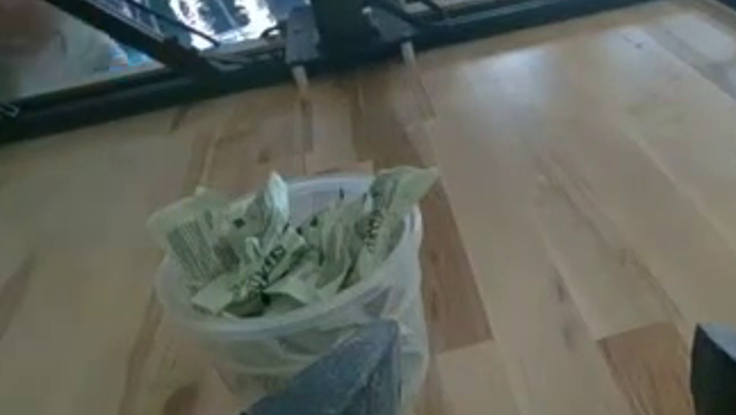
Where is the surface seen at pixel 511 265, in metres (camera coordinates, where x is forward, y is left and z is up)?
(0.398, -0.079, -0.032)

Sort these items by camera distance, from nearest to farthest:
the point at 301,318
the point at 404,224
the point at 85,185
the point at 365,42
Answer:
the point at 301,318, the point at 404,224, the point at 85,185, the point at 365,42

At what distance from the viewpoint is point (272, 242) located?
0.304 meters

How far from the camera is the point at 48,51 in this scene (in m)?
0.815

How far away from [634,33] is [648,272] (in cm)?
37.2

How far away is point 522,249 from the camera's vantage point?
0.408 m

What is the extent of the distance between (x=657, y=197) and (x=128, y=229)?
1.167 ft

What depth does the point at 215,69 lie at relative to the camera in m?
0.739

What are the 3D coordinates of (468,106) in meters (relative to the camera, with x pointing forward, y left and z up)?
(0.597, -0.083, 0.082)

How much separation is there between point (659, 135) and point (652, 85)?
8.8 centimetres

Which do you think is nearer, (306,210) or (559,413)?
(559,413)

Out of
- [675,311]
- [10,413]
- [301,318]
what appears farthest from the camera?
[10,413]

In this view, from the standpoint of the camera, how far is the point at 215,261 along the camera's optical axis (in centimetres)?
30.2

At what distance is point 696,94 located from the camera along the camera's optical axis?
52.7 cm

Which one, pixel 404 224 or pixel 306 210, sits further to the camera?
pixel 306 210

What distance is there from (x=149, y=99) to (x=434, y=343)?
0.488m

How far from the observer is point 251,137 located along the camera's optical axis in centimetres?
63.9

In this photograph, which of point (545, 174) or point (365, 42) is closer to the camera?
point (545, 174)

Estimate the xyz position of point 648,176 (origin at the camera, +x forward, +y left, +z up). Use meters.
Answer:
(0.442, -0.175, 0.019)

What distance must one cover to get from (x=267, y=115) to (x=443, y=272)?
0.324 metres

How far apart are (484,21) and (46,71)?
45.0cm

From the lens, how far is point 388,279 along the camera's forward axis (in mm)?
274

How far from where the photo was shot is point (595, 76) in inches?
23.33
